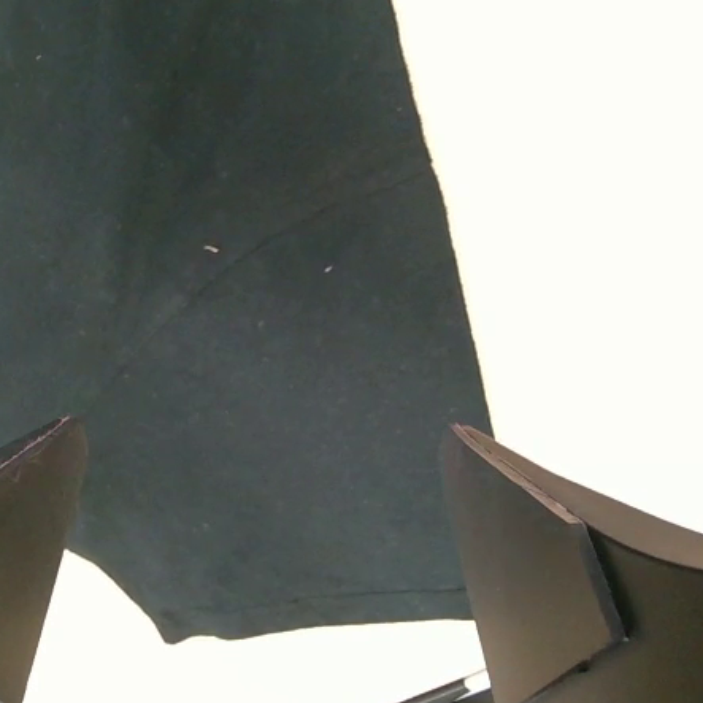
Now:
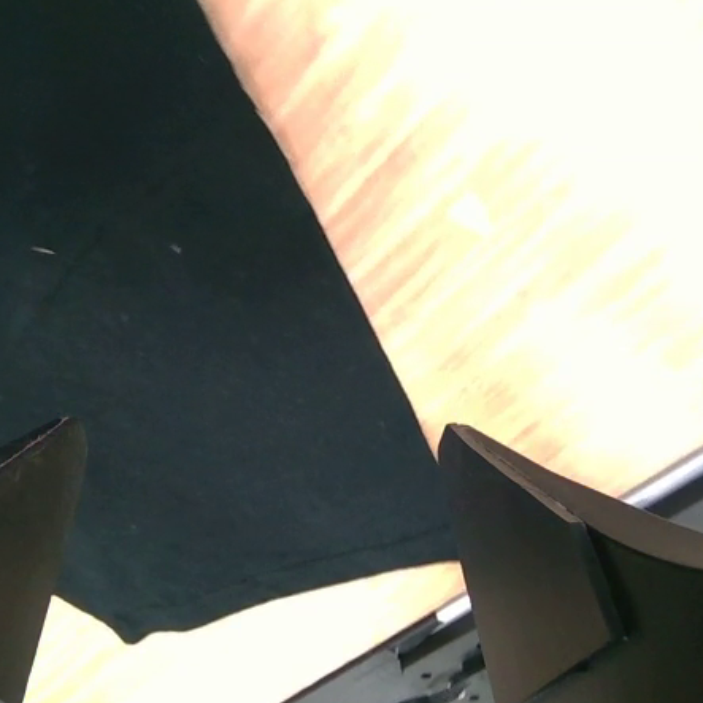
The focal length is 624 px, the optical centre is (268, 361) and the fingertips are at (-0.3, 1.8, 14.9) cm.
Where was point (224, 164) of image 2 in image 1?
[391, 202]
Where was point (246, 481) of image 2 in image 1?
[326, 501]
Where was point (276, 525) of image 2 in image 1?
[343, 550]
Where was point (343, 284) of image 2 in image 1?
[465, 328]
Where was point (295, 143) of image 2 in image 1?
[455, 197]
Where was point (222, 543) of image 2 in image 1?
[288, 558]
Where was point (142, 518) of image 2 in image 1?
[217, 518]
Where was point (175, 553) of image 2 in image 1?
[238, 559]
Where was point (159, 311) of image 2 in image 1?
[293, 322]
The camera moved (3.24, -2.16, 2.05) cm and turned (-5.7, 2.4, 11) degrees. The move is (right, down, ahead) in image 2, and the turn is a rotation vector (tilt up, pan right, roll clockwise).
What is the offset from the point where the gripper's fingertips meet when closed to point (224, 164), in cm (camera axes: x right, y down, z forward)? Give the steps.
Same point in image 1: (391, 202)
Lens distortion: small
With the camera's turn undone = (391, 202) rotated by (5.7, -2.4, -11) degrees = (328, 117)
Parallax in x = 328 − 224 = 104 px
Pixels from centre = 328 − 268 = 60 px
Depth = (focal length × move right − pixels from centre × move ahead) / parallax = (624 × 3.24 − 60 × 2.05) / 104 = (2021.76 − 123) / 104 = 1898.76 / 104 = 18.3 cm
Right of the camera = (x − centre x) × depth / focal length = (224 − 268) × 18.3 / 624 = -1.3 cm
Down from the camera = (y − centre y) × depth / focal length = (164 − 361) × 18.3 / 624 = -5.8 cm
From the fingertips = (right, down, depth) − fingertips = (-1.3, -5.8, 18.3) − (-0.3, 1.8, 14.9) = (-1.0, -7.6, 3.4) cm
Between the fingers? no
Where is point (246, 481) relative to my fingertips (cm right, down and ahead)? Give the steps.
Same point in image 1: (326, 501)
Lens distortion: small
With the camera's turn undone = (326, 501) rotated by (5.7, -2.4, -11) degrees = (318, 426)
Parallax in x = 318 − 246 = 72 px
Pixels from centre = 318 − 268 = 50 px
Depth = (focal length × move right − pixels from centre × move ahead) / parallax = (624 × 3.24 − 50 × 2.05) / 72 = (2021.76 − 102.5) / 72 = 1919.26 / 72 = 26.7 cm
Right of the camera = (x − centre x) × depth / focal length = (246 − 268) × 26.7 / 624 = -0.9 cm
Down from the camera = (y − centre y) × depth / focal length = (481 − 361) × 26.7 / 624 = 5.1 cm
From the fingertips = (right, down, depth) − fingertips = (-0.9, 5.1, 26.7) − (-0.3, 1.8, 14.9) = (-0.6, 3.3, 11.8) cm
Between the fingers? no
